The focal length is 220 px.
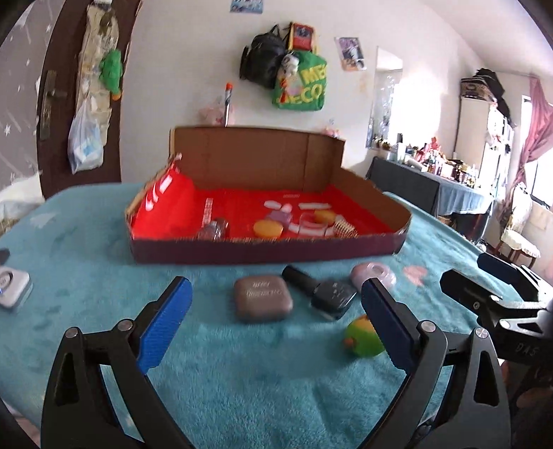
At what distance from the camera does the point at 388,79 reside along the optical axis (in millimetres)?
1279

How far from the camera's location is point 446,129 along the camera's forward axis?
160.9 centimetres

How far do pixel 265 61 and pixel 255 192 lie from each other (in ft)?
3.032

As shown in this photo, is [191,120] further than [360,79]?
No

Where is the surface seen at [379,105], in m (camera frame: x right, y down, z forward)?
(0.804, -0.920, 1.370)

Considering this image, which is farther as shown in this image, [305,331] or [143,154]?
[143,154]

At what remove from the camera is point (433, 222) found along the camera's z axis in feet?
1.412

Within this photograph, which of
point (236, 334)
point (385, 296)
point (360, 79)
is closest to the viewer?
point (385, 296)

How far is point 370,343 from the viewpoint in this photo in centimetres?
13.0

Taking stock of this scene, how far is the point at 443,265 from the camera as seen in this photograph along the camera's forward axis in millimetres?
272

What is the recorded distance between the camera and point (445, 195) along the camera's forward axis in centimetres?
102.0

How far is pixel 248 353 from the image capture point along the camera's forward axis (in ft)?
0.467

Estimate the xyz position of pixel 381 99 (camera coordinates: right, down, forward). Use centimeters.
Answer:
(82.5, -97.1, 135.0)

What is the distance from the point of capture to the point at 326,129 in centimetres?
135.3

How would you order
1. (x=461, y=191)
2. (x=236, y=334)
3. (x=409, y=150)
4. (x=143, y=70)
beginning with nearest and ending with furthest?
(x=236, y=334)
(x=143, y=70)
(x=461, y=191)
(x=409, y=150)

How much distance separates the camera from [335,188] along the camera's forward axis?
0.473 m

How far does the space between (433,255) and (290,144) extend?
0.356m

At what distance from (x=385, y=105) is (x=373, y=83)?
0.692 ft

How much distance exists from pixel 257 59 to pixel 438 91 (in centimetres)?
183.8

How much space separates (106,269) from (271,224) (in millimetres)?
218

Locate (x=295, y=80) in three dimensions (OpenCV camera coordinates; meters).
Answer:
(0.108, -0.805, 1.022)

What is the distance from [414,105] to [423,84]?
0.287 m

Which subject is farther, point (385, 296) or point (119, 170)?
point (119, 170)
